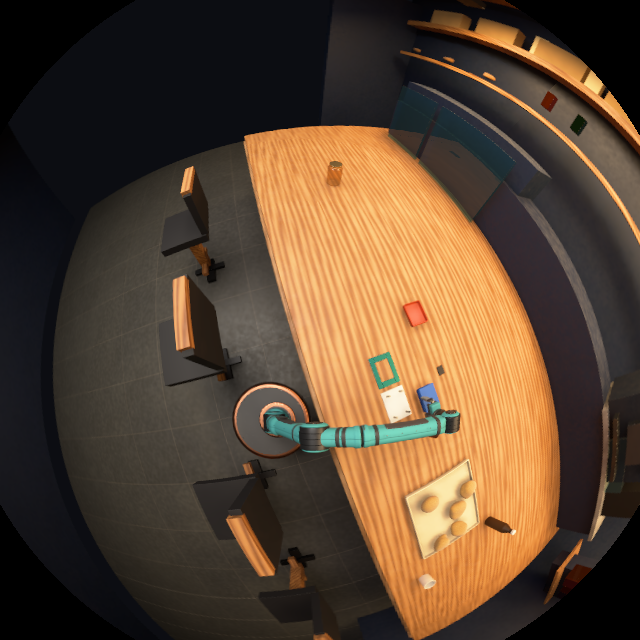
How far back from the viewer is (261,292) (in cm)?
228.1

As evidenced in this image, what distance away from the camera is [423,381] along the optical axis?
3.380 ft

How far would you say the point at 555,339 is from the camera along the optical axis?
992mm

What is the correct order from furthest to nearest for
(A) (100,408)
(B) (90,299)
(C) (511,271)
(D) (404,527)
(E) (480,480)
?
(B) (90,299) > (A) (100,408) > (C) (511,271) > (E) (480,480) > (D) (404,527)

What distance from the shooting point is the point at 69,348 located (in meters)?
1.785

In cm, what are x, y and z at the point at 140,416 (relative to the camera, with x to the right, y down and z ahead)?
(-194.9, 104.8, 170.0)

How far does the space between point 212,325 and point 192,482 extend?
1.748 meters

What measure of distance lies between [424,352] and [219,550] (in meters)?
2.802

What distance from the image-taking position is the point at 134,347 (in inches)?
76.62

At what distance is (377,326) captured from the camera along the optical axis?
3.655 ft

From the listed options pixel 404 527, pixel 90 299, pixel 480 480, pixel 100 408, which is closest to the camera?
pixel 404 527

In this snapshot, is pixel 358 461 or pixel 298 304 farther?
pixel 298 304

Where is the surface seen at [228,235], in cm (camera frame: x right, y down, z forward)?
(-116.0, -107.2, 252.2)

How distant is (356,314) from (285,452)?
3.627ft

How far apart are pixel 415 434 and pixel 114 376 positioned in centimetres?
303.1

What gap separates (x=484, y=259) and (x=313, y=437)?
172.0 centimetres

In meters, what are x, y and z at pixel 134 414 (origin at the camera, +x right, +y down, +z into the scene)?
(-2.048, 1.043, 1.695)

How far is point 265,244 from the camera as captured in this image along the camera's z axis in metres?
2.498

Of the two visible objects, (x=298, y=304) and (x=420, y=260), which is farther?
(x=420, y=260)

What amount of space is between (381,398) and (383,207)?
1284mm

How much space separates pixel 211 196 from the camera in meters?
2.782

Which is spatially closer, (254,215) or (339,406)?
(339,406)

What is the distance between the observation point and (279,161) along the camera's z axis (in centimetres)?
157.4
